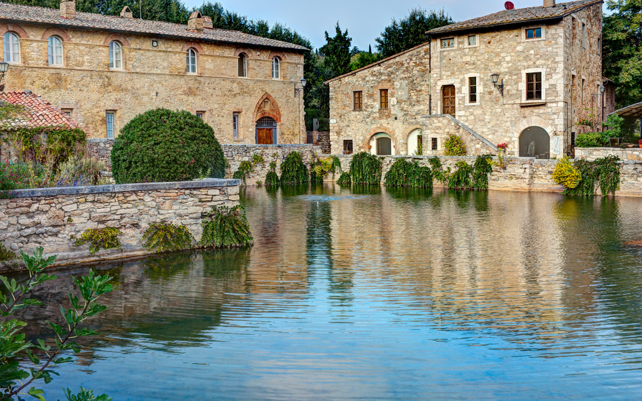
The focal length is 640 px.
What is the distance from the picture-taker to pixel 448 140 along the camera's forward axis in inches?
1150

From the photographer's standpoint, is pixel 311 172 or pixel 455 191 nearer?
pixel 455 191

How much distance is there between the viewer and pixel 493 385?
218 inches

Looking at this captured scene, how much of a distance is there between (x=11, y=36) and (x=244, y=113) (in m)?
11.9

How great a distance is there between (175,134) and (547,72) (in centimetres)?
2100

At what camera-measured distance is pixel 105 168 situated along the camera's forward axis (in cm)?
1716

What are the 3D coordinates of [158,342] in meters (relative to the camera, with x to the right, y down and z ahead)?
(-1.75, 1.53, 6.84)

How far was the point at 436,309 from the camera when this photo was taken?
804cm

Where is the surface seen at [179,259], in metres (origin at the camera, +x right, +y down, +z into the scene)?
(-2.56, 1.06, 11.48)

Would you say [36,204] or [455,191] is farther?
[455,191]

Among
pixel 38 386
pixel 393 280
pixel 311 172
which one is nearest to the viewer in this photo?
pixel 38 386

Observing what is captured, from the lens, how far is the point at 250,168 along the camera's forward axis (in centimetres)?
2819

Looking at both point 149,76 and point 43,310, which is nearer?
point 43,310

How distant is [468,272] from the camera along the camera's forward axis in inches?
403

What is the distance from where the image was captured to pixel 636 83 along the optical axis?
113 ft

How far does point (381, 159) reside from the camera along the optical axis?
28.5m

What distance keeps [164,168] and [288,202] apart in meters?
9.21

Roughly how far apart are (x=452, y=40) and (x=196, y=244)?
74.2 ft

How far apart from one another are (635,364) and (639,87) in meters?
33.3

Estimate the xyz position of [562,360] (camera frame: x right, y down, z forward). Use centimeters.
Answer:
(232, 154, 611)

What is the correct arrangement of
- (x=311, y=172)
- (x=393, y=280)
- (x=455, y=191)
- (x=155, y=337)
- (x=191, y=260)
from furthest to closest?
1. (x=311, y=172)
2. (x=455, y=191)
3. (x=191, y=260)
4. (x=393, y=280)
5. (x=155, y=337)

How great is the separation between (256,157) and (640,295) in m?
21.3

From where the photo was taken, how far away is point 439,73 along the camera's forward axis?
31.8m
